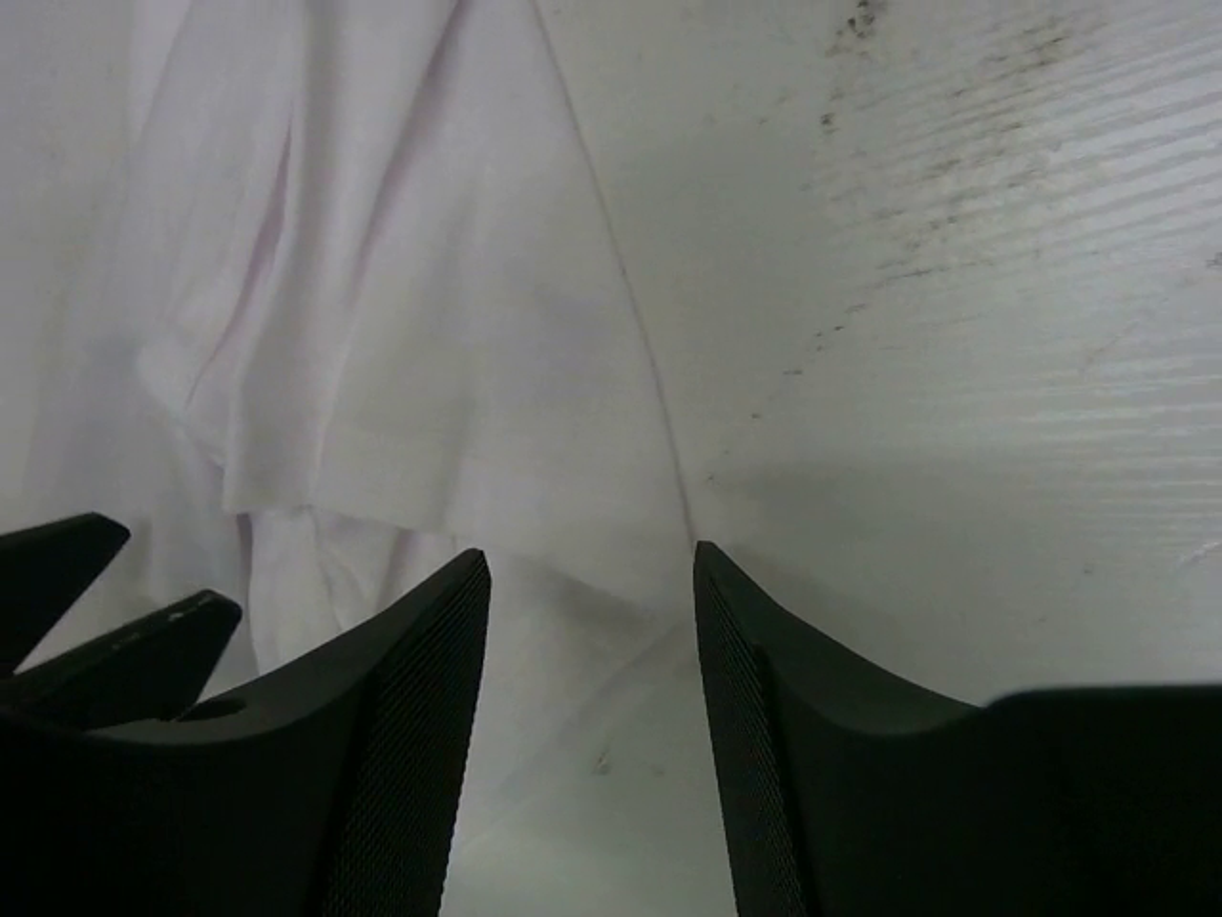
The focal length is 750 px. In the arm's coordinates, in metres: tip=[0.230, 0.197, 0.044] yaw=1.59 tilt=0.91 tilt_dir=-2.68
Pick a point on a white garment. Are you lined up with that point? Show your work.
White garment: pixel (358, 358)
Going straight down, the gripper lands at: (651, 540)
Gap right in the image ≈ -0.087 m
Gap up in the image ≈ 0.046 m
Image right, in the arm's axes = (cos(yaw), sin(yaw)) = (cos(1.59), sin(1.59)) = (-0.019, 1.000)
Image up, in the arm's axes = (-sin(yaw), cos(yaw)) = (-1.000, -0.019)
Move = gap right × image right + gap up × image up = -0.087 × (-0.019, 1.000) + 0.046 × (-1.000, -0.019) = (-0.044, -0.088) m
Goal = tip + move = (0.230, 0.197) + (-0.044, -0.088) = (0.186, 0.109) m
Distance to move = √((-0.044)² + (-0.088)²) = 0.098 m
Lined up (within 0.02 m)? 0.098 ≥ 0.02, so no
